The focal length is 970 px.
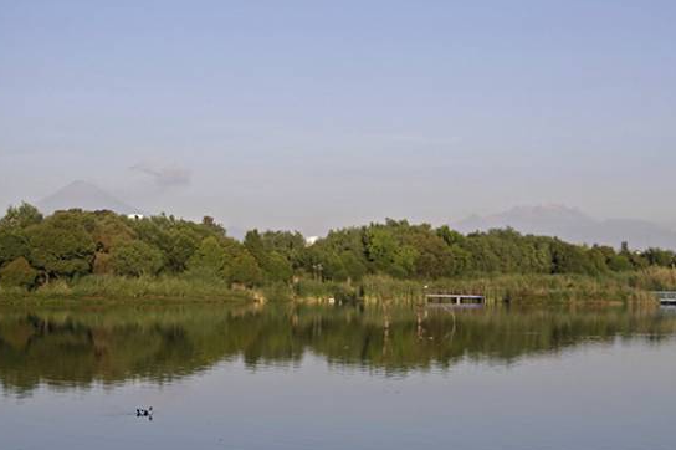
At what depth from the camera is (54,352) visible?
2769cm

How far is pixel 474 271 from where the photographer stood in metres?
78.4

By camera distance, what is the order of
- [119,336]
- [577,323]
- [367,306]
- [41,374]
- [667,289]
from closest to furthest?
[41,374]
[119,336]
[577,323]
[367,306]
[667,289]

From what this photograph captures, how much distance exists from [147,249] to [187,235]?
531cm

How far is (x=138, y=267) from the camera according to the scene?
54.3 m

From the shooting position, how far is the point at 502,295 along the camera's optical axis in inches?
2521

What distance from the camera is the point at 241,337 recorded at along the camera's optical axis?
112 feet

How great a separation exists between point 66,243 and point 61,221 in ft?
8.11

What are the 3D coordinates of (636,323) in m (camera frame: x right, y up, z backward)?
(13.74, -4.54, -44.63)

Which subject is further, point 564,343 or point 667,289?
point 667,289

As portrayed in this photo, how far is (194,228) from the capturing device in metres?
66.1

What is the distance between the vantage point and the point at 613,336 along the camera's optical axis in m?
37.0

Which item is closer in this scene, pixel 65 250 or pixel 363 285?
pixel 65 250

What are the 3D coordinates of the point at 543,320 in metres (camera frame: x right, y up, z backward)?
(9.77, -4.52, -46.10)

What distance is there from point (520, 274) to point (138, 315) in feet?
120

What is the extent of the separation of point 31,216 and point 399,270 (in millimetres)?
26885

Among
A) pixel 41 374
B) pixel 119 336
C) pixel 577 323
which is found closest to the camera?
pixel 41 374

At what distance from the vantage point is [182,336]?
33.7 metres

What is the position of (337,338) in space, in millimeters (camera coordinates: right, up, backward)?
(-22, -3989, -33964)

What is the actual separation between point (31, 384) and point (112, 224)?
3781 cm

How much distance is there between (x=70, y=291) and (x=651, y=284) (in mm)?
41554

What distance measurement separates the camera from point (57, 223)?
2085 inches
